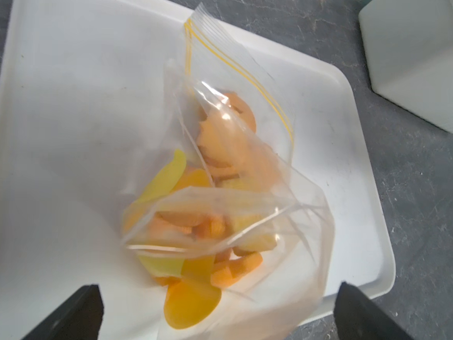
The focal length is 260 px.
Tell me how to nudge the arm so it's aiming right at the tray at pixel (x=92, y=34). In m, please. Left 0.097 metres / up 0.075 metres
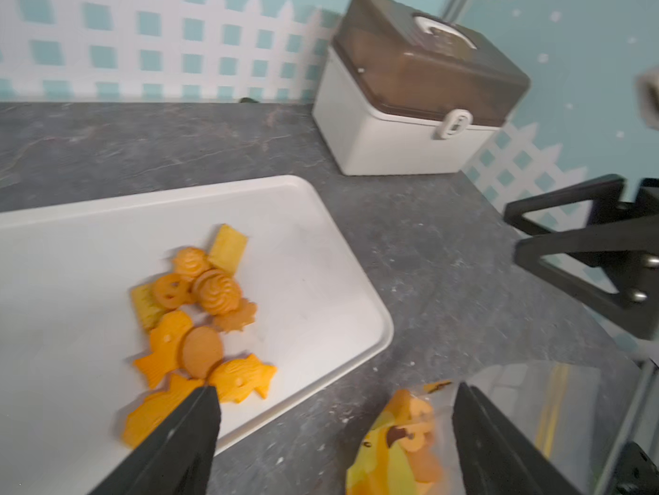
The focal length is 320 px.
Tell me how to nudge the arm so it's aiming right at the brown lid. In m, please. Right 0.124 metres / up 0.075 metres
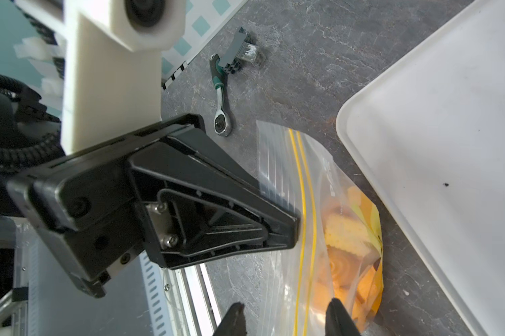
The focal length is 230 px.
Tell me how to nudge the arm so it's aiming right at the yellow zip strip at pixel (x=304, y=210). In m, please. Right 0.010 metres / up 0.031 metres
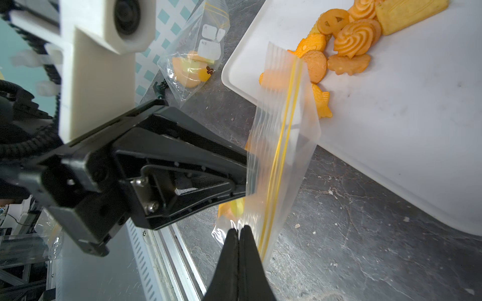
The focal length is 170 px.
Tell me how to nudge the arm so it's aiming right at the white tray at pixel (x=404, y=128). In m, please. Right 0.172 metres / up 0.025 metres
